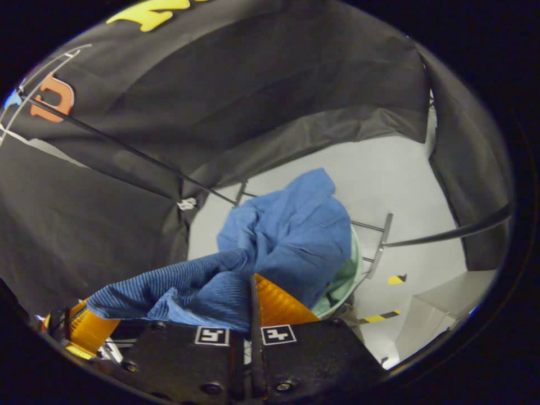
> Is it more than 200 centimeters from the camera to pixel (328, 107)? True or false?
False.
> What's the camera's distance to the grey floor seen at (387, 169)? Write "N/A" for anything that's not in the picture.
78.1 centimeters.
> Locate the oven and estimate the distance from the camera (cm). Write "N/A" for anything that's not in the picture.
N/A
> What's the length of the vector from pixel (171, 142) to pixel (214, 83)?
38.7 centimeters.
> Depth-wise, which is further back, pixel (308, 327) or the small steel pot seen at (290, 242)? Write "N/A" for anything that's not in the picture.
N/A
